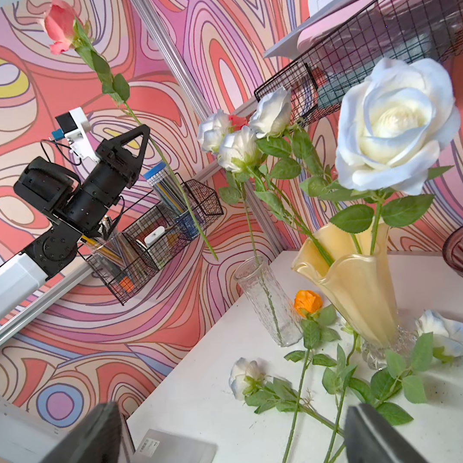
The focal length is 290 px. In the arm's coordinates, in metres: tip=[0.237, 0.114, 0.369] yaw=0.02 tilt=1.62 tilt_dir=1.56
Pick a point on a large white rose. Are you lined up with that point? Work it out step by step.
Large white rose: at (400, 112)
Going straight down, the gripper lands: below the picture
Error right in the picture ≈ 0.135 m
Error up in the picture ≈ 0.142 m
Picture right, in the arm's axes = (cos(yaw), sin(yaw)) = (cos(0.02), sin(0.02)) = (1.000, 0.020)
Picture up, in the arm's axes = (-sin(yaw), cos(yaw)) = (-0.020, 1.000)
Move = error right × picture right + error up × picture up = 0.135 × (1.000, 0.020) + 0.142 × (-0.020, 1.000) = (0.132, 0.145) m
Goal = tip + move = (0.237, 0.114) + (0.132, 0.145) = (0.369, 0.259) m
Distance to move = √(0.132² + 0.145²) = 0.196 m
Lined up (within 0.02 m)? 0.196 ≥ 0.02, so no
